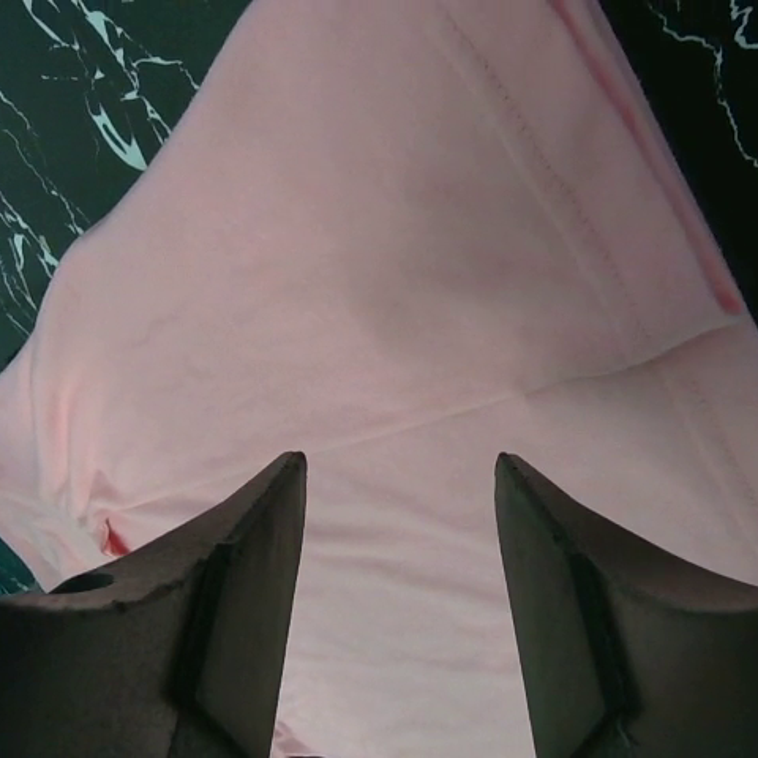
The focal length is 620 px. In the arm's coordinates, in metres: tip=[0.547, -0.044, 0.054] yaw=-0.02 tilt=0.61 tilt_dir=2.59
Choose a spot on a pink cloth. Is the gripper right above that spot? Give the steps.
Pink cloth: at (411, 251)
Going straight down, the gripper lands at: (471, 387)
Error right in the picture ≈ -0.020 m
Error up in the picture ≈ 0.038 m
Picture right, in the arm's axes = (cos(yaw), sin(yaw)) = (cos(-0.02), sin(-0.02)) = (1.000, -0.020)
Picture up, in the arm's axes = (-sin(yaw), cos(yaw)) = (0.020, 1.000)
Move = error right × picture right + error up × picture up = -0.020 × (1.000, -0.020) + 0.038 × (0.020, 1.000) = (-0.019, 0.038) m
Target = tip + move = (0.547, -0.044) + (-0.019, 0.038) = (0.528, -0.006) m
Length of the move = √((-0.019)² + 0.038²) = 0.042 m
Lined up (within 0.02 m)? 0.042 ≥ 0.02, so no
